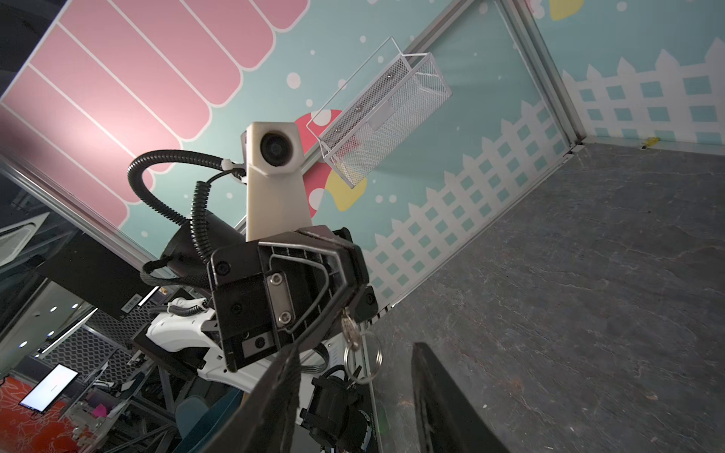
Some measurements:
How much distance separates the camera from the surface at column 396, row 343 in cm? Number only.
Answer:
59.5
depth from camera for the small silver key @ column 348, row 328
Answer in cm. Number only.
Answer:
13.6
I'd like to know the distance between the surface at column 320, row 409 and the surface at column 471, row 242. Answer in cm. Number only.
Answer:
47.7
Is it the surface at column 425, row 409 or the surface at column 320, row 409 that's closer to the camera?
Answer:
surface at column 425, row 409
Can you tell how far the surface at column 471, row 242 is from the camera in cm? Number only.
Answer:
64.1
Can you tell me whether the surface at column 522, row 312 or the surface at column 526, row 238 is closer to the camera?
Answer:
surface at column 522, row 312
How far away from the viewer does the surface at column 544, row 132 sit in cm? Number only.
Answer:
65.9
Compute the norm of the vector from the small silver key @ column 348, row 328 to the surface at column 396, row 343. Answer in cm. Number only.
Answer:
51.9
